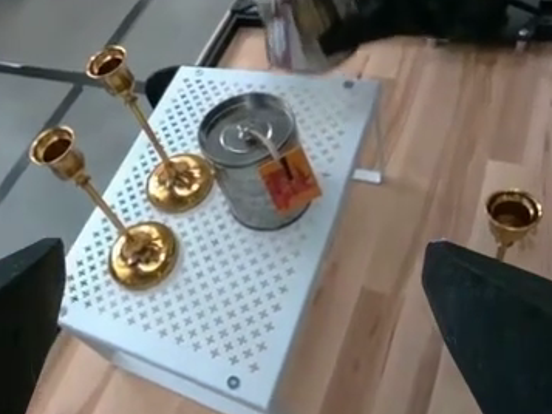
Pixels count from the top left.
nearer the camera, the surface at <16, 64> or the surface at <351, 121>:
surface at <351, 121>
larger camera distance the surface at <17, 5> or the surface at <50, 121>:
surface at <17, 5>
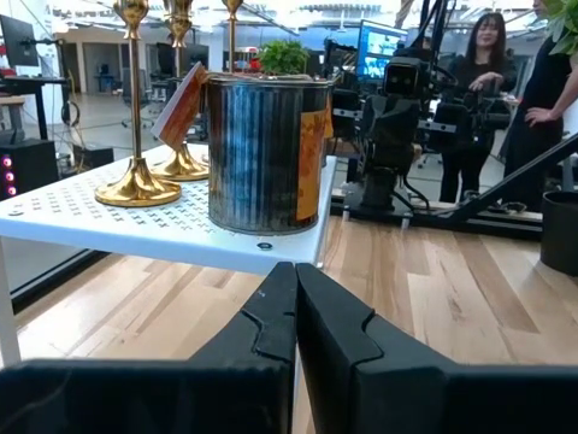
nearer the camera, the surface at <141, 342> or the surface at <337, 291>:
surface at <337, 291>
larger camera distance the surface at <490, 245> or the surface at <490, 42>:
surface at <490, 42>
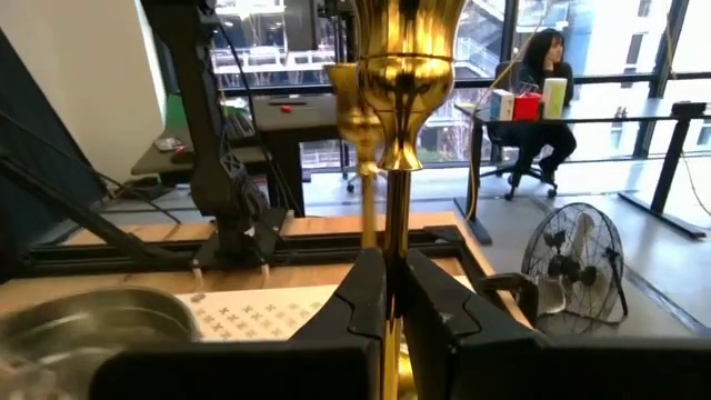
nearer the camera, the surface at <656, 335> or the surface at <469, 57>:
surface at <656, 335>
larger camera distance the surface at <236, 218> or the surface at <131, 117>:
surface at <131, 117>
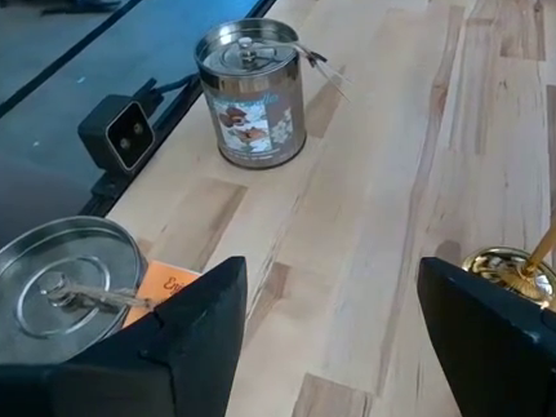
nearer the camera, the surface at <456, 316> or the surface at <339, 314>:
surface at <456, 316>
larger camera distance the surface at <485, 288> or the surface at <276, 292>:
surface at <276, 292>
